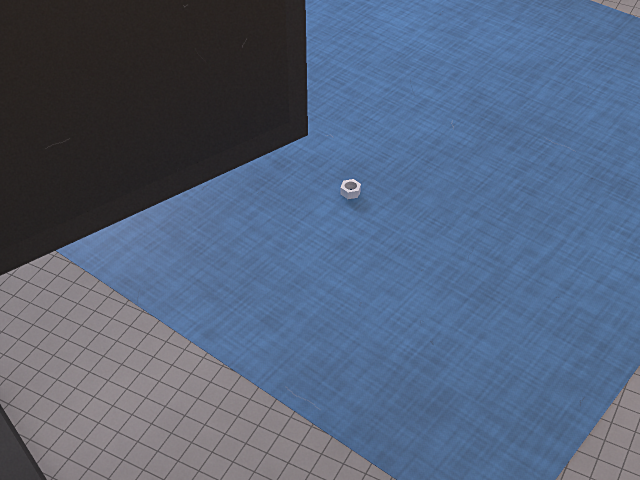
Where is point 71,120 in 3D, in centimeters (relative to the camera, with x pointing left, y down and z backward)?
(8.0, -3.9, -31.9)

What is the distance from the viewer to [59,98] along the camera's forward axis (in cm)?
31.2

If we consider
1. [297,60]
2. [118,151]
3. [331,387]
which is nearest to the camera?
[118,151]

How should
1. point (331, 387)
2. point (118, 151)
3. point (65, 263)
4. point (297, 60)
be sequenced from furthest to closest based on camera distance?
point (65, 263)
point (331, 387)
point (297, 60)
point (118, 151)

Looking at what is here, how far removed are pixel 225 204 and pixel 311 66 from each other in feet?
0.436

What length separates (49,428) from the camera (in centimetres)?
41.4

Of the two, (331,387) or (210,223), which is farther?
(210,223)

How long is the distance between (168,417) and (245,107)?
140mm

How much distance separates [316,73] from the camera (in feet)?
1.962

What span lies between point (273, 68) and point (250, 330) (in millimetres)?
139

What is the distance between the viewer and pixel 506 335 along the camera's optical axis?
1.471 feet

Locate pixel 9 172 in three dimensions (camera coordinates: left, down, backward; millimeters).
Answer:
(99, -22, -316)

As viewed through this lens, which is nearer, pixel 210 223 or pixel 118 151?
pixel 118 151

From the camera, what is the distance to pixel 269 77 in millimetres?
362

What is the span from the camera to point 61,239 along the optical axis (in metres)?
0.346

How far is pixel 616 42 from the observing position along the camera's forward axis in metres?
0.620

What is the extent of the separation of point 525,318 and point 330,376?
96mm

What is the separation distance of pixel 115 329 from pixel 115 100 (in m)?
0.157

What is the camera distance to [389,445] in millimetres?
407

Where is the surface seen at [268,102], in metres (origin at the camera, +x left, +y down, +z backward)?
(0.019, -0.051, -0.369)

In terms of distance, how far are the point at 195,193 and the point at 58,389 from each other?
0.136 meters

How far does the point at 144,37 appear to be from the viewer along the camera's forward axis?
31.8cm

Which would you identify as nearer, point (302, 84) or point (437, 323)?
point (302, 84)
